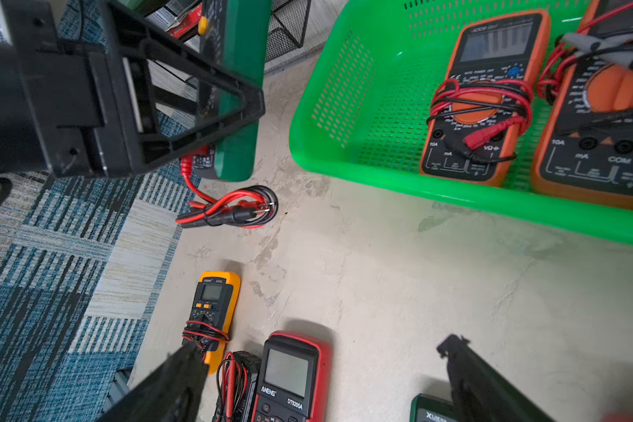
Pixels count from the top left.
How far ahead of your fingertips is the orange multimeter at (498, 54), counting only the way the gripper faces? 0.226m
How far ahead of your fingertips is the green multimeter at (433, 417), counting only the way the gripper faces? 0.052m
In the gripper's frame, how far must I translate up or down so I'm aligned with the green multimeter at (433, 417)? down 0.141m
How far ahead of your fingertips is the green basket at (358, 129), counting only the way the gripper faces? 0.324m
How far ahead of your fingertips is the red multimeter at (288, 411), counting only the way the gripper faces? 0.092m
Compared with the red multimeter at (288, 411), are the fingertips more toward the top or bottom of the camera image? top
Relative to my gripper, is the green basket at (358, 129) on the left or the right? right
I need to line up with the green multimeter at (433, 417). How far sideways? right 0.088m
